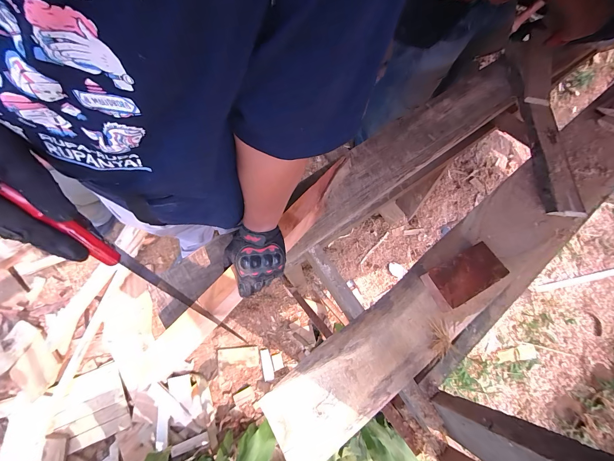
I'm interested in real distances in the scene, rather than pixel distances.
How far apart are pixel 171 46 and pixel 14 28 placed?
93mm

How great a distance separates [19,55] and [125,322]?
1248mm

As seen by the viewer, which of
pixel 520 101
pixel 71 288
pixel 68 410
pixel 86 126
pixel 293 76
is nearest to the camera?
pixel 293 76

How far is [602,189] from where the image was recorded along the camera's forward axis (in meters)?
0.71

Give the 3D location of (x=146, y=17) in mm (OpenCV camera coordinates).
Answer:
(-81, -107, 140)

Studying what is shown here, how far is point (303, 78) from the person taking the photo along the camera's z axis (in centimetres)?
21.1

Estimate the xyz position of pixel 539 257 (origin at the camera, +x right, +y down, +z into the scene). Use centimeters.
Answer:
(53.7, 6.2, 64.1)

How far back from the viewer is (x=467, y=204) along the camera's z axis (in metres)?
1.41

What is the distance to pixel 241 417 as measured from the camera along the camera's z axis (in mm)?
1119

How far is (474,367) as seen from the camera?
155.9 cm

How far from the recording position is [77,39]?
153 mm

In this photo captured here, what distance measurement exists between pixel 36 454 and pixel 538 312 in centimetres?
250.6

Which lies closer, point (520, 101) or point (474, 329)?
point (474, 329)

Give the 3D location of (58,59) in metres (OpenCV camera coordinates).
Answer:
(-0.149, -0.103, 0.166)

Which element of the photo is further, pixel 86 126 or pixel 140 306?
pixel 140 306

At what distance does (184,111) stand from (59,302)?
4.914 ft

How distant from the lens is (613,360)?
5.138 ft

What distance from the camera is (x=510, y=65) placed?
2.873ft

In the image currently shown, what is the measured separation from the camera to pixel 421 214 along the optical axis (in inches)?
55.50

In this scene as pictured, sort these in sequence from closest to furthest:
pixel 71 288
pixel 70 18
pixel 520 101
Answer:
pixel 70 18 → pixel 520 101 → pixel 71 288

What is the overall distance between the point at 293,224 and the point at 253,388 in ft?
2.92

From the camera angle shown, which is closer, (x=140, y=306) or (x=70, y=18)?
(x=70, y=18)

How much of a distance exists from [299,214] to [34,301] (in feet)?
4.56
